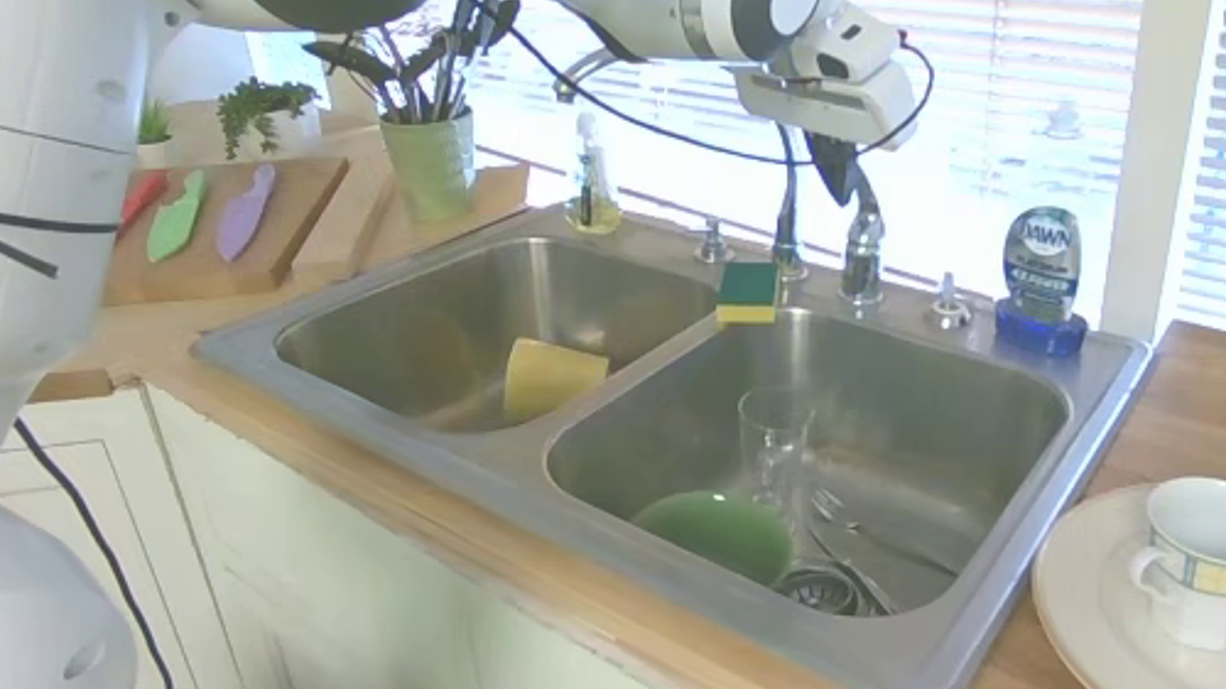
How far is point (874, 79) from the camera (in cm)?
81.9
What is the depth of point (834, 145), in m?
0.921
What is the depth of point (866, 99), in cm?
82.1
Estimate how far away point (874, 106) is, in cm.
82.2
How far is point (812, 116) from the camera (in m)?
0.903
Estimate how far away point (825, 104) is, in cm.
87.8
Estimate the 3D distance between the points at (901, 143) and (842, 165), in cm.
9.8
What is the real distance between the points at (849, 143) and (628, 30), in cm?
25.3
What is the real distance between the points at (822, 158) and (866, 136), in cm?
9.1
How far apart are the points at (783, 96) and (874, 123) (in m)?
0.111
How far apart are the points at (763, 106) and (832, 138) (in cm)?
8.2
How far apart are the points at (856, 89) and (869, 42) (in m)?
0.040
